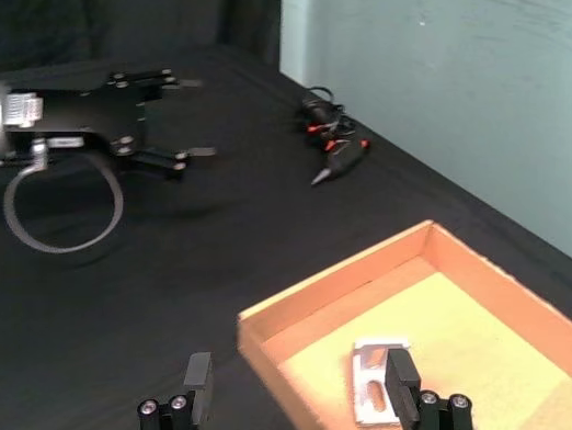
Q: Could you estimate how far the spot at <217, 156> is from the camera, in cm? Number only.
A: 51.2
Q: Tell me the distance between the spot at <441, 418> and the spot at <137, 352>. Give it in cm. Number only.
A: 23.1
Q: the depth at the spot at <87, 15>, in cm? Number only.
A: 73.5
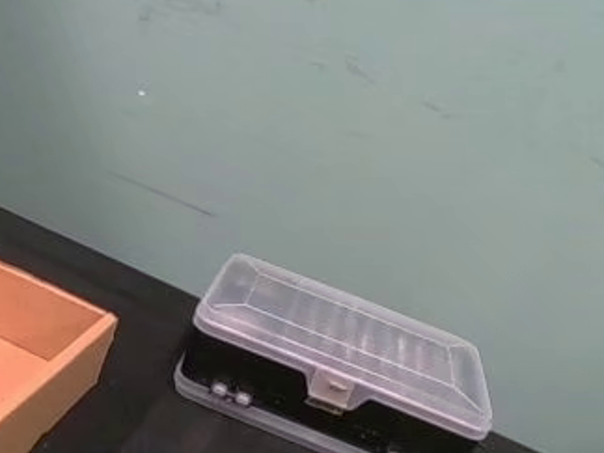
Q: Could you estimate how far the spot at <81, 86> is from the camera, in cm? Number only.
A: 74.3
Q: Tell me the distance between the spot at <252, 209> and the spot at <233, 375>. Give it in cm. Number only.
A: 38.9
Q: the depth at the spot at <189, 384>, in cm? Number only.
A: 36.7
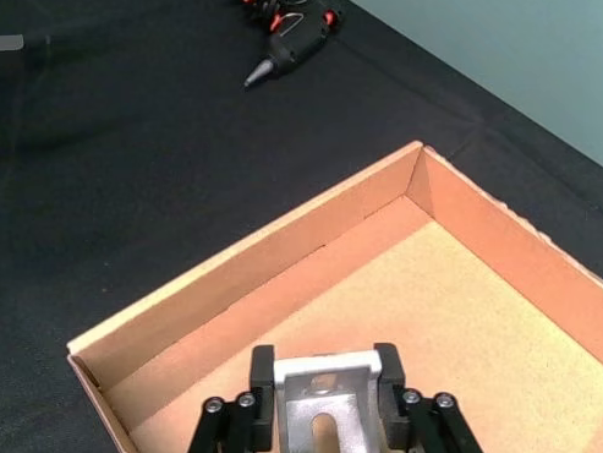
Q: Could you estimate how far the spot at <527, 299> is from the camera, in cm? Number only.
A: 25.8
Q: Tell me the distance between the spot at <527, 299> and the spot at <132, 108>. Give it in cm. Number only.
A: 26.9
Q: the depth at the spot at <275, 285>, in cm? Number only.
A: 24.6
